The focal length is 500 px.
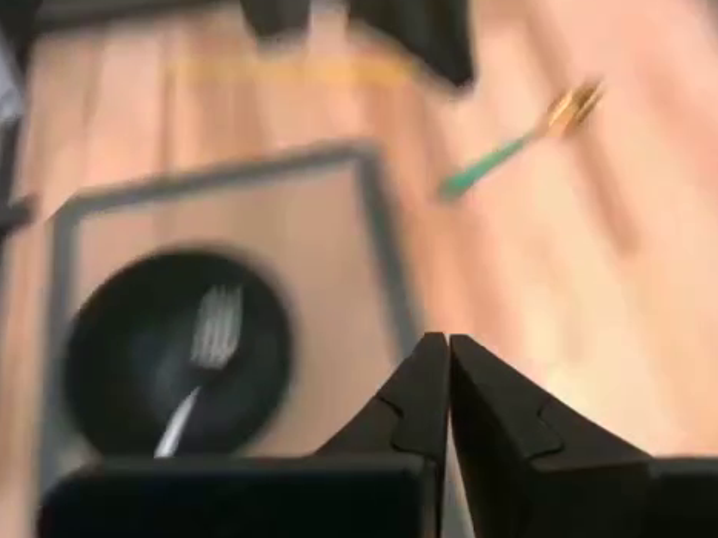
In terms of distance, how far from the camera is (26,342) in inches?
16.11

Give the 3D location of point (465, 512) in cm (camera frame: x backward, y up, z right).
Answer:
(-32.6, -16.3, 7.1)

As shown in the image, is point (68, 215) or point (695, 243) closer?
point (695, 243)

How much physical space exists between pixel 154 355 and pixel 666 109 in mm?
483

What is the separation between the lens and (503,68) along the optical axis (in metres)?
0.48

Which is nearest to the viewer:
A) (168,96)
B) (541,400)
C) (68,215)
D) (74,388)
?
(541,400)

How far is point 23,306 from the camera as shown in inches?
16.64

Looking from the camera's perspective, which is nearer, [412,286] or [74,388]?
[74,388]

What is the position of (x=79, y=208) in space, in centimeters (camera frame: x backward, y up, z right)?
(-45.7, 5.3, -24.3)

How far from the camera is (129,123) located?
49.0 cm

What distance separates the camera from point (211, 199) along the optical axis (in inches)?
17.60

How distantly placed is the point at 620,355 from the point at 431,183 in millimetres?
206

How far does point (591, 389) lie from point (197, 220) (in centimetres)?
34.4

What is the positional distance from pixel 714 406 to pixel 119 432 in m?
0.40

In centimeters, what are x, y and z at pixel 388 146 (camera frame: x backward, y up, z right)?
(-45.1, 11.1, 2.7)

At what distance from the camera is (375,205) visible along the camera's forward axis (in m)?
0.43

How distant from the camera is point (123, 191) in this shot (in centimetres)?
45.9

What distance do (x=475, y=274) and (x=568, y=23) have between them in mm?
300

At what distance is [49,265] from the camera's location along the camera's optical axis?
43.6cm

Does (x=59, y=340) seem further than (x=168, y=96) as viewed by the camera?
No

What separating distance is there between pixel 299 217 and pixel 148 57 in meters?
0.25

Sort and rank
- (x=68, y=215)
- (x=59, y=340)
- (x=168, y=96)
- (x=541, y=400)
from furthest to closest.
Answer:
(x=168, y=96)
(x=68, y=215)
(x=59, y=340)
(x=541, y=400)

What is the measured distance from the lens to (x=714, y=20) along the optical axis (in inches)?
18.74
